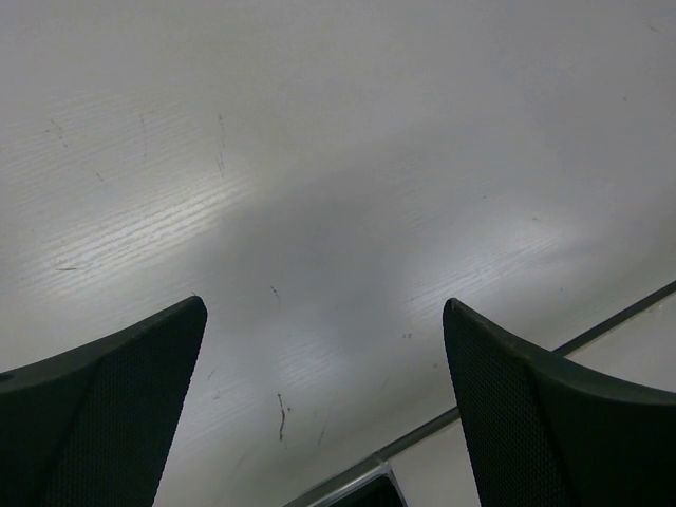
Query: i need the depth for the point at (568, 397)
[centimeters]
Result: 6.7 cm.
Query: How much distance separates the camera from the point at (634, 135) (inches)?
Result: 15.6 in.
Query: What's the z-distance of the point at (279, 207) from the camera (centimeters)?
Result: 31.8 cm.
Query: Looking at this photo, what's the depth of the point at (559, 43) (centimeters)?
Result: 36.5 cm.
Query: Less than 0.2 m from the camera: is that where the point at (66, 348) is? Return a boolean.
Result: False
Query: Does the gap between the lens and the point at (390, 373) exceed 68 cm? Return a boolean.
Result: False
